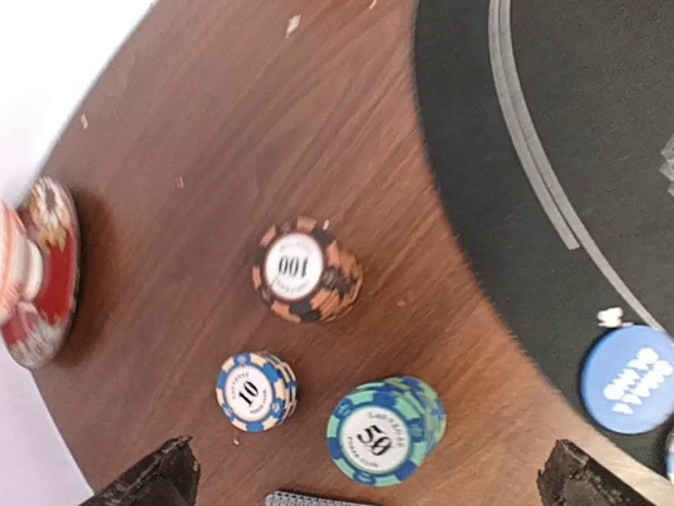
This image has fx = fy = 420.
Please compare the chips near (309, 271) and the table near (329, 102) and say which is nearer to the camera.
the chips

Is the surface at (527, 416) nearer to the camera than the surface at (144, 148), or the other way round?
the surface at (527, 416)

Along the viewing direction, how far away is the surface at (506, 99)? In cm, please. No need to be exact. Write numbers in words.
nineteen centimetres

